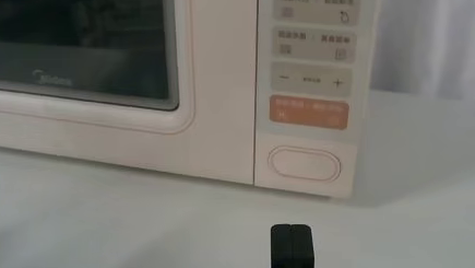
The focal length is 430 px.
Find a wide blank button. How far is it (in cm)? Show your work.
Position in the image: (303, 163)
Edges: (268, 159), (340, 168)
Apparent size = √((340 - 268)² + (168 - 159)²) = 73 px
True size ≈ 5.7 cm
Distance = focal length · true size / apparent size = 430 · 5.7 / 73 = 33.6 cm
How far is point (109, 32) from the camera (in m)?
0.335
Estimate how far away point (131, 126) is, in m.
0.361
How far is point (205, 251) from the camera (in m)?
0.313
